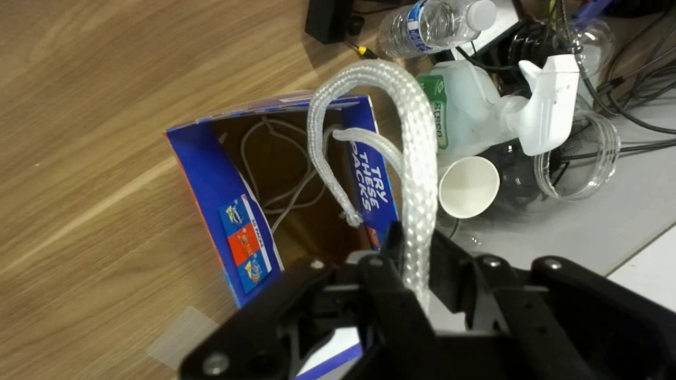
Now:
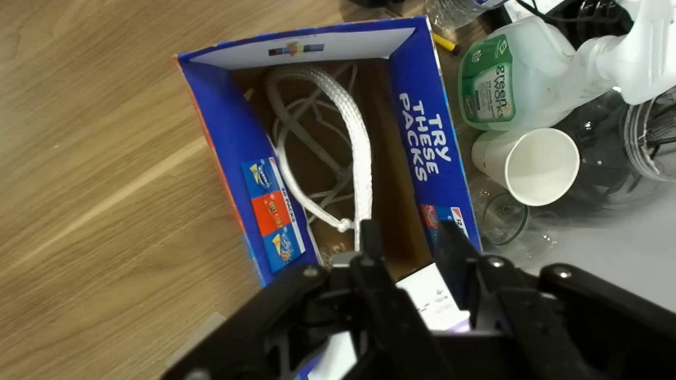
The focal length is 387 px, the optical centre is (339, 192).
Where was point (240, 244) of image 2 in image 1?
[211, 248]
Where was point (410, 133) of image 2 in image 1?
[358, 171]
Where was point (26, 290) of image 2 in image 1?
[14, 292]
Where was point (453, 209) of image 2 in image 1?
hidden
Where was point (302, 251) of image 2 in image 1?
[269, 270]
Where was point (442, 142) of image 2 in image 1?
[381, 188]
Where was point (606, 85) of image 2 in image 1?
[513, 136]
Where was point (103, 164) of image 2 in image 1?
[83, 180]
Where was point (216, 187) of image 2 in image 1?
[189, 198]
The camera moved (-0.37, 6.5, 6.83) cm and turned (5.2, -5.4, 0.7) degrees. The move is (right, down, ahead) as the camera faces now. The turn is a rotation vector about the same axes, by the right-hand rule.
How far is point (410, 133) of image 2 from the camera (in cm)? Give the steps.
In image 1: (358, 171)
Lens distortion: small
Without the rotation = (358, 171) rotated by (-5.2, 5.4, -0.7) degrees = (395, 206)
Shift in y = 206 − 133 = 73 px
Pixels from centre = 206 − 192 = 14 px
Depth = (focal length × move down − pixels from centre × move ahead) ÷ shift = (387 × 6.5 − 14 × 6.83) ÷ 73 = (2515.5 − 95.62) ÷ 73 = 2419.88 ÷ 73 = 33.1 cm
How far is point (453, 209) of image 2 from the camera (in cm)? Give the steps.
In image 1: hidden, so can't triangulate
Depth by eye ≈ 31.0 cm
